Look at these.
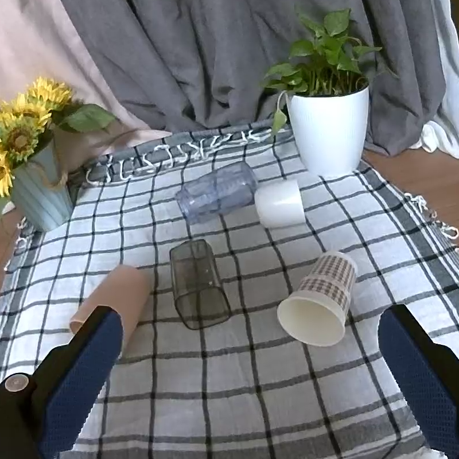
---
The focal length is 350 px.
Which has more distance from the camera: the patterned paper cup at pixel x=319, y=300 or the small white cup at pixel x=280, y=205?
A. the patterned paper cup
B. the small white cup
B

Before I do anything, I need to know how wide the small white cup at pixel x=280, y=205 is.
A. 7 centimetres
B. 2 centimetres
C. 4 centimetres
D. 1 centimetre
A

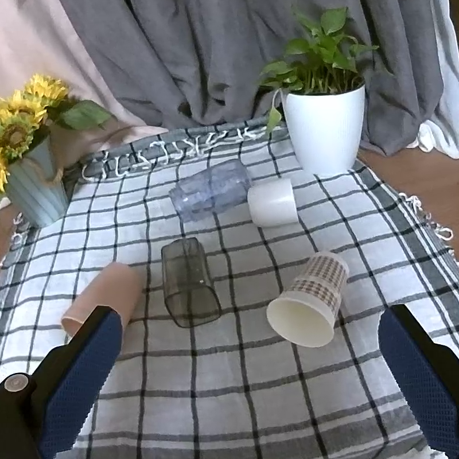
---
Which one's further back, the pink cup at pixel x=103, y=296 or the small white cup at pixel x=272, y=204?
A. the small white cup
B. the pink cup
A

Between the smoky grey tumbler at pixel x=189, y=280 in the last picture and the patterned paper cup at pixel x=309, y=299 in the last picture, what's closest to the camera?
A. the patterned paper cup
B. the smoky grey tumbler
A

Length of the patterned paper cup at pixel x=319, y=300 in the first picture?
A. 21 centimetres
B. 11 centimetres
B

